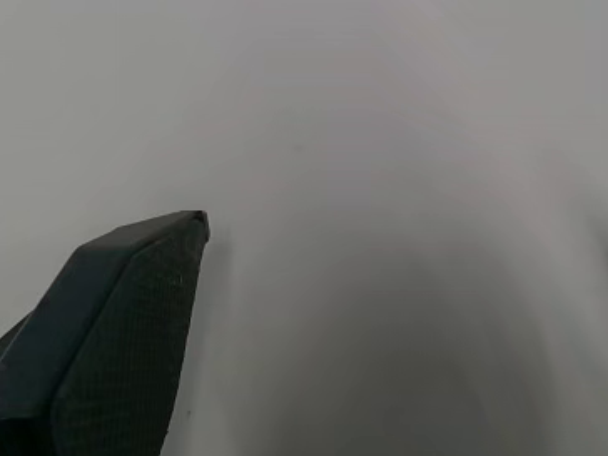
I need the actual distance from the spot at (129, 418) to the spot at (256, 268), not the on-screen one. roughly 4.3 centimeters
If I'm looking through this camera, how far away is the spot at (413, 319)? Looks like 10.9 centimeters.
Tell me the distance between the camera and the spot at (400, 239). Close to 11.9 centimeters.
